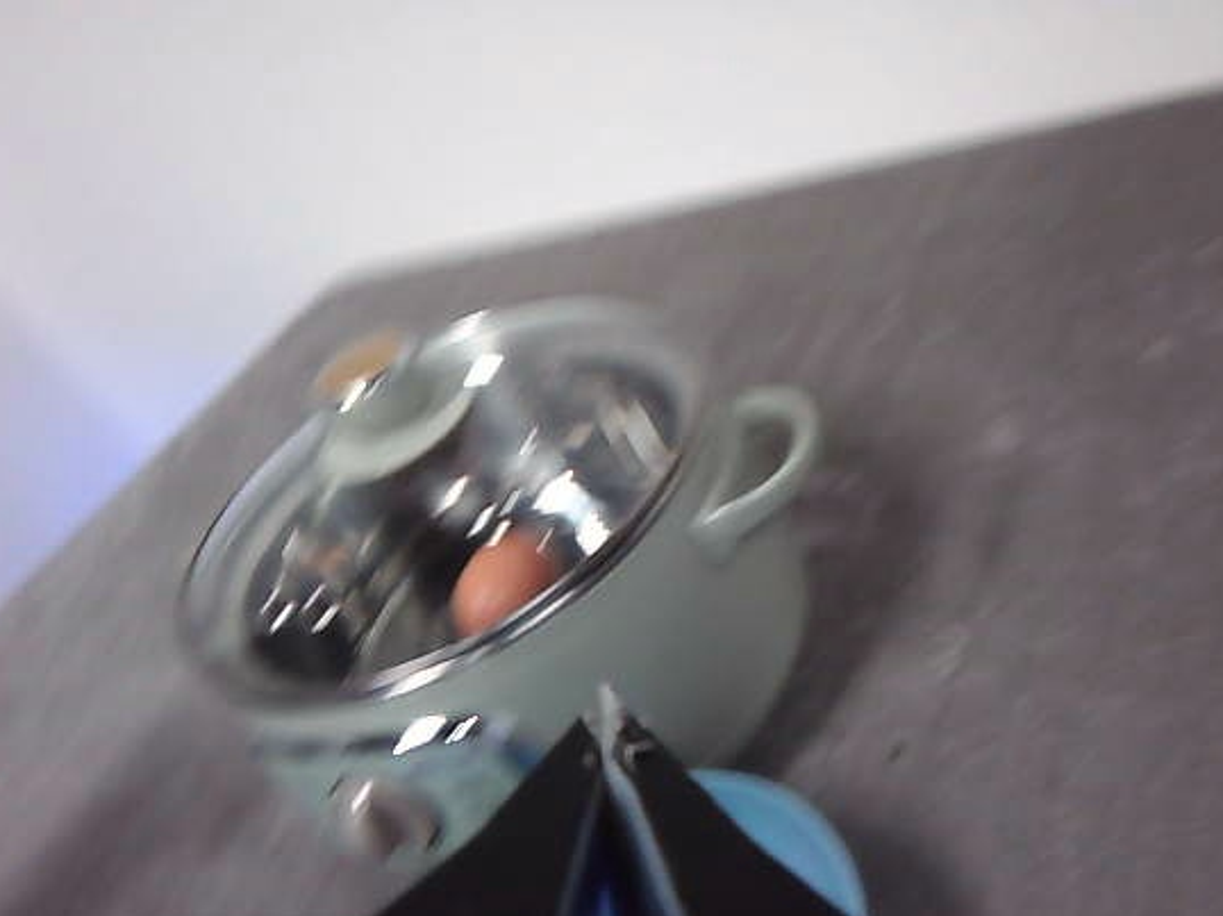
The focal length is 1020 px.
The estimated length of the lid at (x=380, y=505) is 21.9 cm.
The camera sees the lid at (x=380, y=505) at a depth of 48.7 cm.
